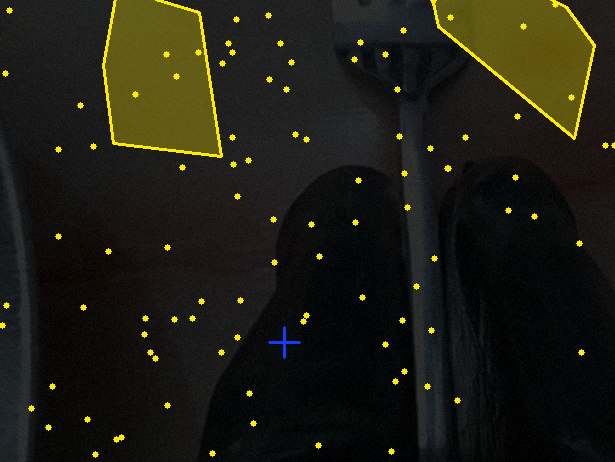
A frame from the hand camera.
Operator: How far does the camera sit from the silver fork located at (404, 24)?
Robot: 4.9 inches.
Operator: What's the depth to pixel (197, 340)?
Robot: 3.8 inches.
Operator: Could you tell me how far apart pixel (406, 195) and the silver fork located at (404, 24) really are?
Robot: 1.3 inches.
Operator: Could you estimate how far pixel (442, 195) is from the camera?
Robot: 4.3 inches.
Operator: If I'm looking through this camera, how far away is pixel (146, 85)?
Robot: 4.6 inches.
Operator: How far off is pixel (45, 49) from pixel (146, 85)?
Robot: 0.7 inches.
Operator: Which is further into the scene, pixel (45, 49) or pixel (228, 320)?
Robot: Pixel (45, 49).
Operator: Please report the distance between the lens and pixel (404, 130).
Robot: 4.5 inches.
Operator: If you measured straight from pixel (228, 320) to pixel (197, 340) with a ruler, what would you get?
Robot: 0.2 inches.
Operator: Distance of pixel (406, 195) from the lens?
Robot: 4.3 inches.
